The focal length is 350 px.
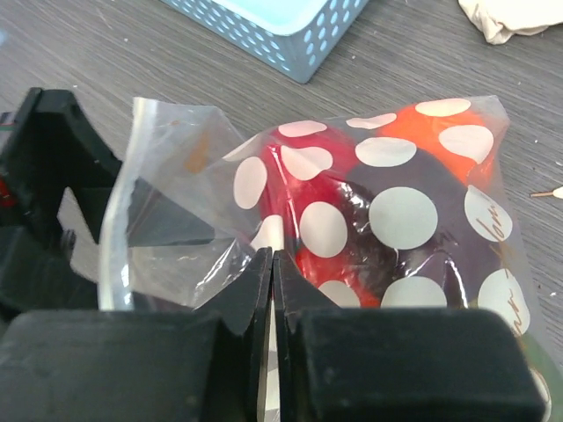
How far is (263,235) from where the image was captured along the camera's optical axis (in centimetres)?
18.5

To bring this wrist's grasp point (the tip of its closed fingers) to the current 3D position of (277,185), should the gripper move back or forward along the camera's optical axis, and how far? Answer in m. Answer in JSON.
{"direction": "forward", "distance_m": 0.034}

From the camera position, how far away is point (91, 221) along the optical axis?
20.5cm

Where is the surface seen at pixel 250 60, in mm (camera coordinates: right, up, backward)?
(-24, 141, -314)

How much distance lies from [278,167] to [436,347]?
15.9cm

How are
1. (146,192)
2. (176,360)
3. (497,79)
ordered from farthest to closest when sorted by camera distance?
(497,79)
(146,192)
(176,360)

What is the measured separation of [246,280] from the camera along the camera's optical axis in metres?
0.10

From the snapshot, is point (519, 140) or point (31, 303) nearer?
point (31, 303)

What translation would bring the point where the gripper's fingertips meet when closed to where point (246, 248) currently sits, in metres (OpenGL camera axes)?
(-0.015, -0.001, -0.048)

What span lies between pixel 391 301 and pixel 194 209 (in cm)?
12.5

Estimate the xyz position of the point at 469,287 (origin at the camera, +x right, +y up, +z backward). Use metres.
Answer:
(0.085, -0.032, -0.151)

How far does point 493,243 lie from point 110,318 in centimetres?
17.1

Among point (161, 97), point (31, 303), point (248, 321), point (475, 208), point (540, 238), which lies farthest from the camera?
point (161, 97)

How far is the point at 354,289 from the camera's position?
164mm

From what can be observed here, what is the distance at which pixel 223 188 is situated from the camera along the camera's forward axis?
210mm

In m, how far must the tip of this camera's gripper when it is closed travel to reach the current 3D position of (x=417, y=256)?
0.06

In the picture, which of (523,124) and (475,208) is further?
(523,124)

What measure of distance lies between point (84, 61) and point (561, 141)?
1.434 ft

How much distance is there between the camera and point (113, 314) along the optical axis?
3.5 cm

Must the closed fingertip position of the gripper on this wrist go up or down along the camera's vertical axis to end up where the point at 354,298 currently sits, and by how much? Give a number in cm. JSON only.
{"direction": "down", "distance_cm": 2.2}

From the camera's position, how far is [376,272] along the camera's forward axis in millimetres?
159

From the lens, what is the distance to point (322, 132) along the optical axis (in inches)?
7.64

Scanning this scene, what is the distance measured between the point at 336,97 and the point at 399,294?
191mm

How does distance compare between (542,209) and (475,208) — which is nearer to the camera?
(475,208)

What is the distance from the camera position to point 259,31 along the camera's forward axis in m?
0.24

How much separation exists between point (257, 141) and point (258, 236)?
57mm

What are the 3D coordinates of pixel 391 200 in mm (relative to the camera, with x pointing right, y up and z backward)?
(53, 7, -160)
